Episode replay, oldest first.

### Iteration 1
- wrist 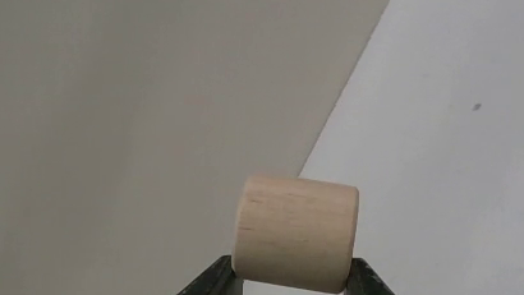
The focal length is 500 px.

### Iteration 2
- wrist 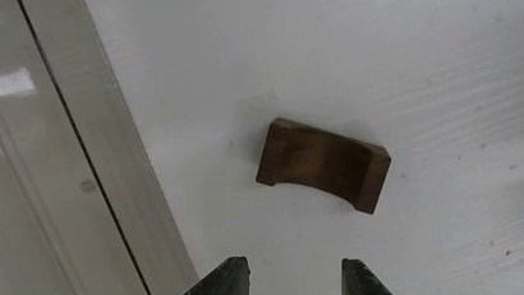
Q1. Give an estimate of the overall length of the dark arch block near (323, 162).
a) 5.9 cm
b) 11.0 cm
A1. a

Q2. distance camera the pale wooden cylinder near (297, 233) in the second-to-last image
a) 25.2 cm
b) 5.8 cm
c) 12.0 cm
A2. c

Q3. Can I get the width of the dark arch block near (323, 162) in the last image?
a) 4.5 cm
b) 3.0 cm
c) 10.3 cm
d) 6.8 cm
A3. b

